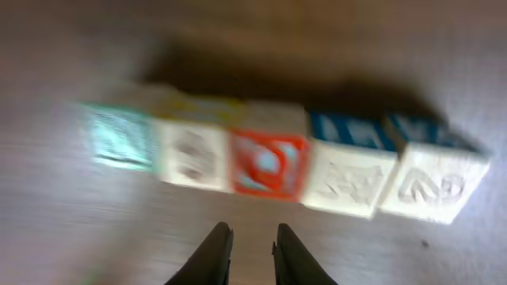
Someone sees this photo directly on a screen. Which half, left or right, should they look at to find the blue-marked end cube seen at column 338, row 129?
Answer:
right
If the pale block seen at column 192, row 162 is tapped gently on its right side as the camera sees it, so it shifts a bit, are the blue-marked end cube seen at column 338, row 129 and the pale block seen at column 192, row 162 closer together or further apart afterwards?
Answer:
further apart
